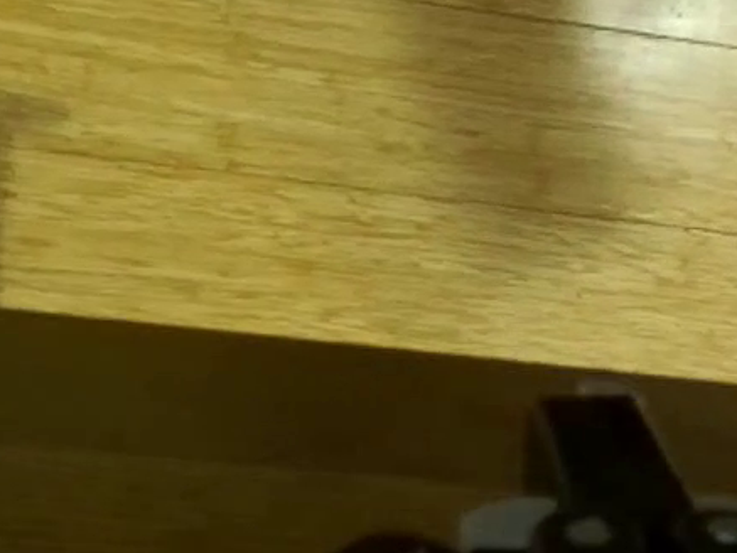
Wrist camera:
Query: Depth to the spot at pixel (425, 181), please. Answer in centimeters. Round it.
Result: About 92 centimeters from the camera.
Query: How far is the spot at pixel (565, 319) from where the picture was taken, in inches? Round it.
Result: The spot at pixel (565, 319) sits about 38 inches away.
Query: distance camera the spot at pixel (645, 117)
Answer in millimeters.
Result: Approximately 923 millimeters.
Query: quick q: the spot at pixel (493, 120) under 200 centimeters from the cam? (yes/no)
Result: Yes
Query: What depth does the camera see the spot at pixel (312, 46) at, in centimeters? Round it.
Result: That's 88 centimeters.
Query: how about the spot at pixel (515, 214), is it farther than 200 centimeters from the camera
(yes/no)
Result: No
